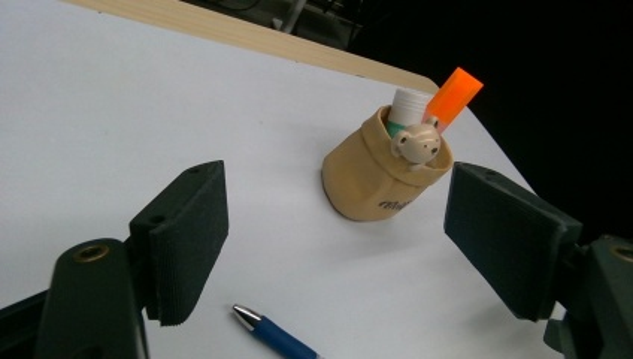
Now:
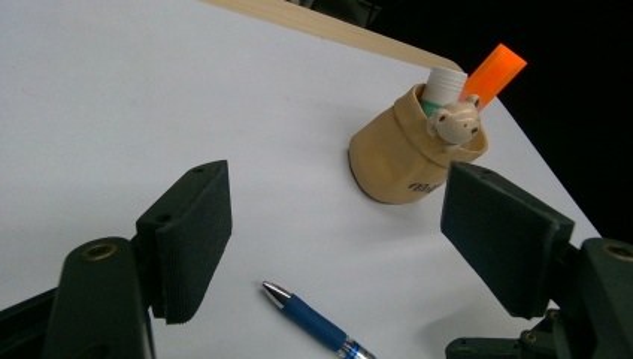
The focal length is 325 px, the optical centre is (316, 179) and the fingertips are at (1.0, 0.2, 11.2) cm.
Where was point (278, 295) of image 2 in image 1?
[248, 318]
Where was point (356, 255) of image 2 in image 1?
[328, 273]
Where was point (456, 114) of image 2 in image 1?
[416, 136]
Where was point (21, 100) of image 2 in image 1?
out of view
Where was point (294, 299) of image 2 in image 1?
[265, 321]
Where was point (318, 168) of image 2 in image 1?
[291, 189]
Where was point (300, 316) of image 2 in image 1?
[271, 338]
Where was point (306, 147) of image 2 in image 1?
[279, 169]
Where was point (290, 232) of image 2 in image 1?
[262, 254]
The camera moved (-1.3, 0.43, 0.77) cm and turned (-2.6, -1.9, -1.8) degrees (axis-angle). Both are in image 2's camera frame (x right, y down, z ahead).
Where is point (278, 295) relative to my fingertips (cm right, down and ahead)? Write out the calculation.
Same point in image 1: (248, 318)
Lens distortion: small
Corrected for the turn = (248, 318) rotated by (2.6, 1.9, 1.8) degrees = (256, 298)
Shift in x = 256 − 278 = -22 px
Pixels from centre = 256 − 316 = -60 px
Depth = (focal length × move right − pixels from centre × move ahead) ÷ shift = (325 × (-1.3) − (-60) × 0.77) ÷ (-22) = (-422.5 − (-46.2)) ÷ (-22) = -376.3 ÷ (-22) = 17.1 cm
Right of the camera = (x − centre x) × depth ÷ focal length = (278 − 316) × 17.1 ÷ 325 = -2.0 cm
Down from the camera = (y − centre y) × depth ÷ focal length = (295 − 179) × 17.1 ÷ 325 = 6.1 cm
Offset = (right, down, depth) − fingertips = (-2.0, 6.1, 17.1) − (1.0, 0.2, 11.2) = (-3.0, 5.9, 5.9) cm
Between the fingers? no
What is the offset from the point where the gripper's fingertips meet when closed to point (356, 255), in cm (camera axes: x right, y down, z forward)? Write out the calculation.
Same point in image 1: (328, 273)
Lens distortion: small
Corrected for the turn = (328, 273) rotated by (2.6, 1.9, 1.8) degrees = (336, 258)
Shift in x = 336 − 356 = -20 px
Pixels from centre = 336 − 316 = 20 px
Depth = (focal length × move right − pixels from centre × move ahead) ÷ shift = (325 × (-1.3) − 20 × 0.77) ÷ (-20) = (-422.5 − 15.4) ÷ (-20) = -437.9 ÷ (-20) = 21.9 cm
Right of the camera = (x − centre x) × depth ÷ focal length = (356 − 316) × 21.9 ÷ 325 = 2.7 cm
Down from the camera = (y − centre y) × depth ÷ focal length = (255 − 179) × 21.9 ÷ 325 = 5.1 cm
Offset = (right, down, depth) − fingertips = (2.7, 5.1, 21.9) − (1.0, 0.2, 11.2) = (1.7, 4.9, 10.7) cm
Between the fingers? no
